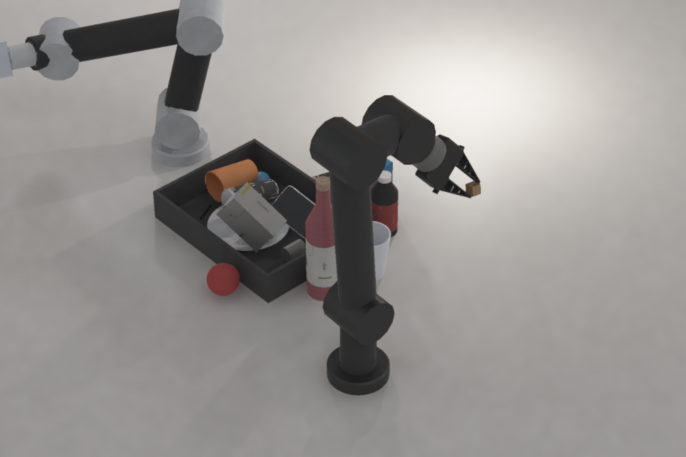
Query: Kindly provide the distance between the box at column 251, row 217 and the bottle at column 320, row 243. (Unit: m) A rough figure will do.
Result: My estimate is 0.2 m.
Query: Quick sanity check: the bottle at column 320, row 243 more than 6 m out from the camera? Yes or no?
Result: No.
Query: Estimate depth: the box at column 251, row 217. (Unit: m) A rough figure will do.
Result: Somewhere near 3.9 m.
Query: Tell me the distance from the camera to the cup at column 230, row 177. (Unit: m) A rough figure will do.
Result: 4.1 m or so.
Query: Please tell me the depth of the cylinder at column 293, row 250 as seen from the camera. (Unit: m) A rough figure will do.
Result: Close to 4.0 m.
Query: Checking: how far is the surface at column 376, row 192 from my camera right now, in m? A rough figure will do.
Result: About 4.0 m.
